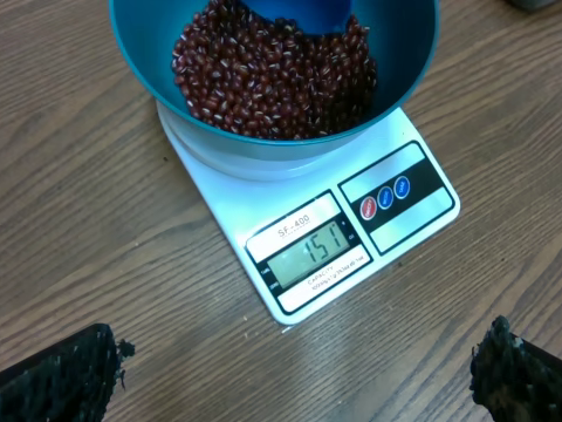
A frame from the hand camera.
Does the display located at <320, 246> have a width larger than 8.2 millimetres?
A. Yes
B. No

A.

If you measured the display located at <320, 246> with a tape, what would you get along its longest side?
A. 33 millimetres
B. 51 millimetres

B.

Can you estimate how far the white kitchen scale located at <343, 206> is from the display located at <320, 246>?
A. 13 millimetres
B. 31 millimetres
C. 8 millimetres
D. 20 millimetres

B.

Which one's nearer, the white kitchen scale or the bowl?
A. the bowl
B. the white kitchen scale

A.

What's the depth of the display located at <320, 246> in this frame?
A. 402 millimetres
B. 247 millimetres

B.

